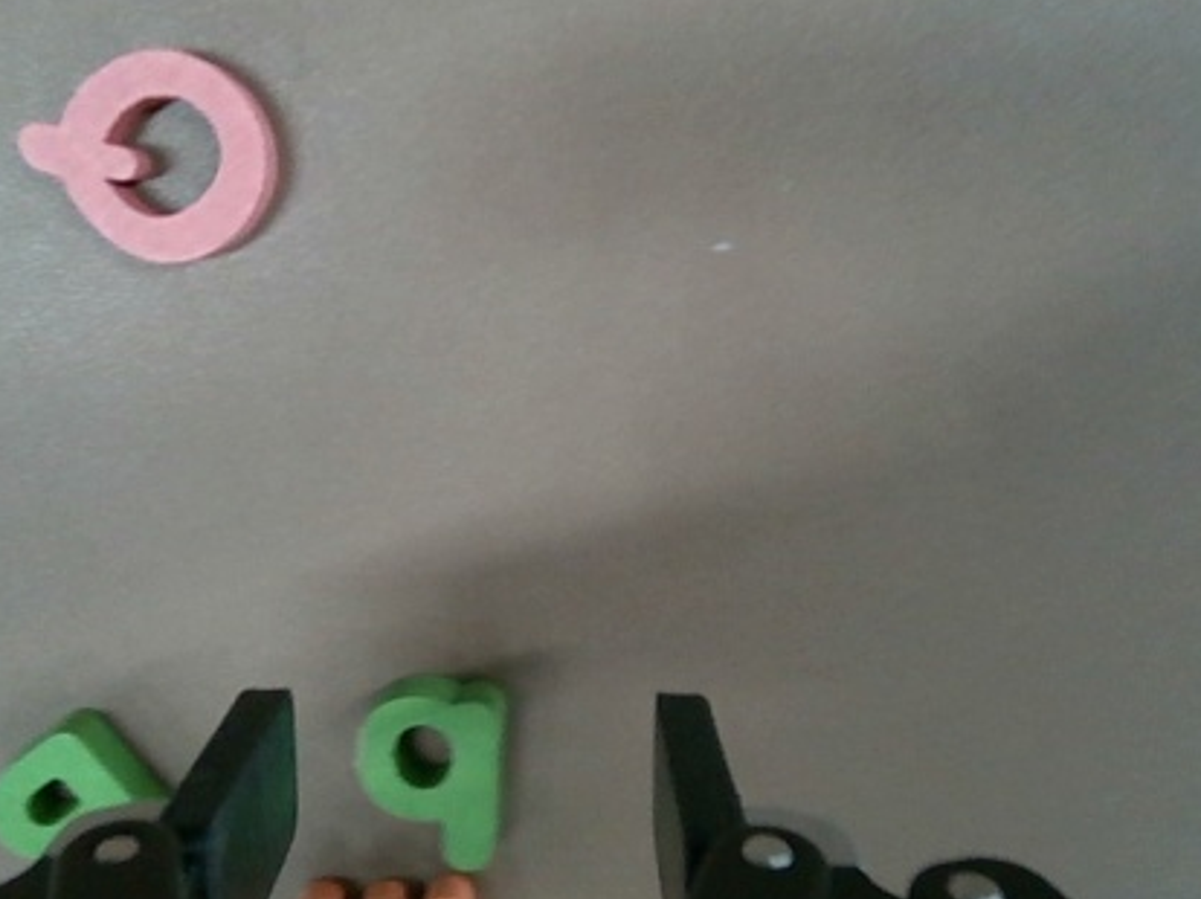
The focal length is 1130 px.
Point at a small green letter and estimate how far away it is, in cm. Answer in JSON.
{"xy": [430, 743], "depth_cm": 19.8}
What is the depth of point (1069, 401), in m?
0.185
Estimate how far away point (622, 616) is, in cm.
19.4
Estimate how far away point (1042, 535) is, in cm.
18.9
